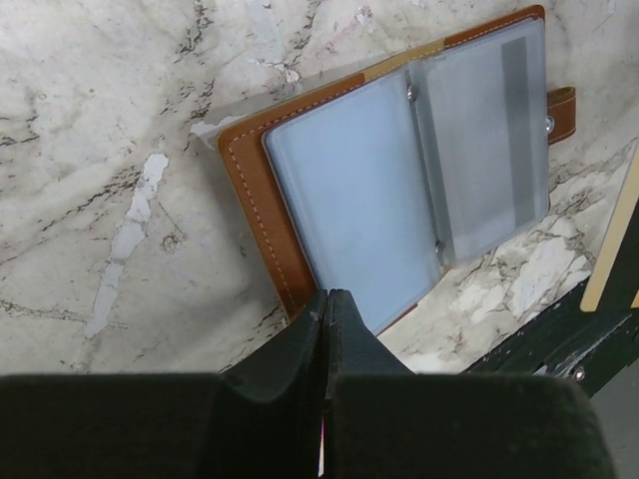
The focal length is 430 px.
Identify the one closer to the camera: point x=593, y=21 or point x=123, y=123.
=> Point x=123, y=123.
Tell me the distance from the viewpoint to point x=414, y=229. Report lengths in mm.
=> 179 mm.
For this image, determine the depth of point x=598, y=137. Report lengths in mm.
=> 238 mm.
Depth estimate for point x=305, y=175, please. Report lengths in mm.
=> 142 mm.
does the camera sit more than 60 mm from point x=142, y=240
Answer yes or no.
=> Yes.
